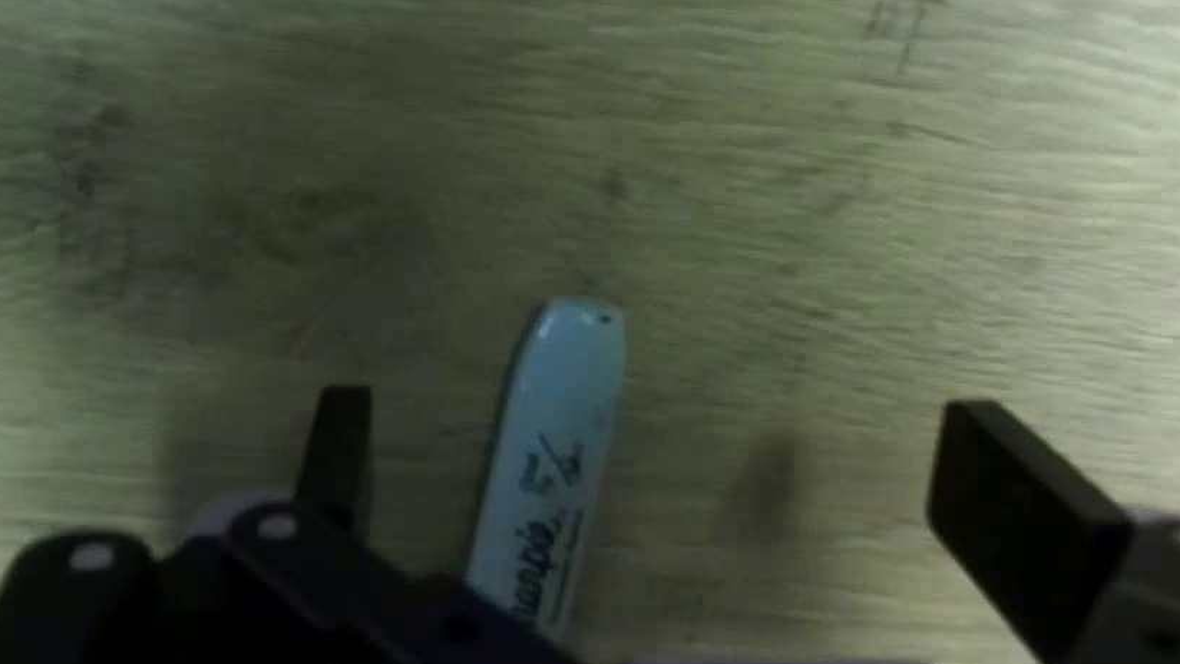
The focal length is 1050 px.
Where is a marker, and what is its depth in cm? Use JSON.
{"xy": [554, 465], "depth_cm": 19.5}
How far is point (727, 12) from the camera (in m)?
0.180
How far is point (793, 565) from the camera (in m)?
0.222
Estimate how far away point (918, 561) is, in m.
0.228
